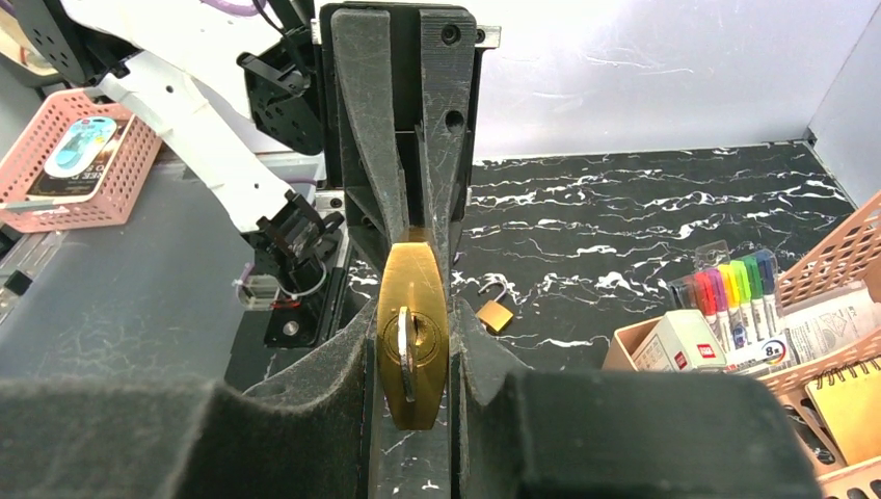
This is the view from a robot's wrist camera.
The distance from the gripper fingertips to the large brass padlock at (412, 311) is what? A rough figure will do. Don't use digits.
Five centimetres.
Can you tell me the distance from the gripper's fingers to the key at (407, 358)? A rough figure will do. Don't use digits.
Five centimetres.
